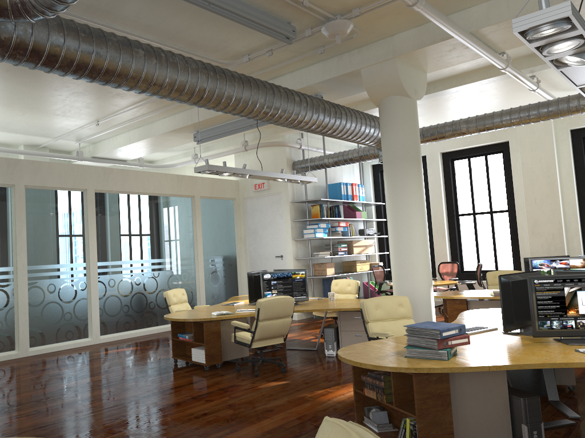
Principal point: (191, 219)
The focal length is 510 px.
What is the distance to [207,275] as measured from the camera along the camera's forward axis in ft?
39.9

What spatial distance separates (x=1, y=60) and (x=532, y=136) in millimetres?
11649

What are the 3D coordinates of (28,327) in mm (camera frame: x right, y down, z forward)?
(-2882, 1931, 8987)

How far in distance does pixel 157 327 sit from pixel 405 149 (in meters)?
6.34

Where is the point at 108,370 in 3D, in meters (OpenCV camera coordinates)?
(-1.20, 2.21, 7.40)

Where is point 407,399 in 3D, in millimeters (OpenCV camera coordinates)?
(1661, 1392, 3899)

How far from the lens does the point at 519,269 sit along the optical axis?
39.0 feet

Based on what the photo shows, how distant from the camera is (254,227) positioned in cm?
1276

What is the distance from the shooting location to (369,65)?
709 cm

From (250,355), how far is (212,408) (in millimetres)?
2725

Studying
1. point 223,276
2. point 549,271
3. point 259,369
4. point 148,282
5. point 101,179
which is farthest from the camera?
point 223,276

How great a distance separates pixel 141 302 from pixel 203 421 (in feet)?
19.6

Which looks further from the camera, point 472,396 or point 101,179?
point 101,179

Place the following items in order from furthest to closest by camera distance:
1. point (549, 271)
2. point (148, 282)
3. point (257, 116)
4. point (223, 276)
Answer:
1. point (223, 276)
2. point (148, 282)
3. point (549, 271)
4. point (257, 116)

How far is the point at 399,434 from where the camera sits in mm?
3818

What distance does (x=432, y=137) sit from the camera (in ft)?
30.2

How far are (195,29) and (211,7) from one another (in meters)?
1.04

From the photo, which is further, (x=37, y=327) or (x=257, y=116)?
(x=37, y=327)

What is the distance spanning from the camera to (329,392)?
18.7 ft

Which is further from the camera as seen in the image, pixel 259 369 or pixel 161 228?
pixel 161 228

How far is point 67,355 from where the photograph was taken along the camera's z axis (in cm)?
881

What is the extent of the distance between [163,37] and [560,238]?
9833mm

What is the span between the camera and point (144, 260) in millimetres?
10900
